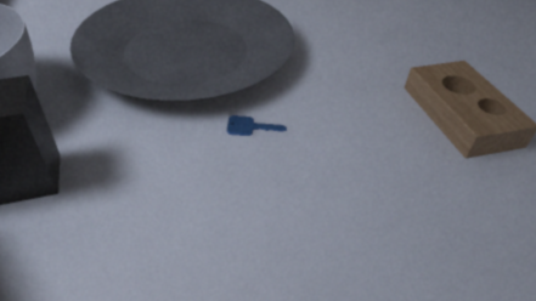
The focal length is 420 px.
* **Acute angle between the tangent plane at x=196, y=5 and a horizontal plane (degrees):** 24 degrees
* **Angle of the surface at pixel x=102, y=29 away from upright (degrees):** 66 degrees
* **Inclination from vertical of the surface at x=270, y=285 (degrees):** 90 degrees
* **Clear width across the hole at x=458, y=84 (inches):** 1.1 inches
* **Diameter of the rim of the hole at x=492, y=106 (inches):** 0.8 inches
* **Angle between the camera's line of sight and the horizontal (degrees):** 44 degrees
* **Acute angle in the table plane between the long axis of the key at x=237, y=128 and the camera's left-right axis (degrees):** 3 degrees
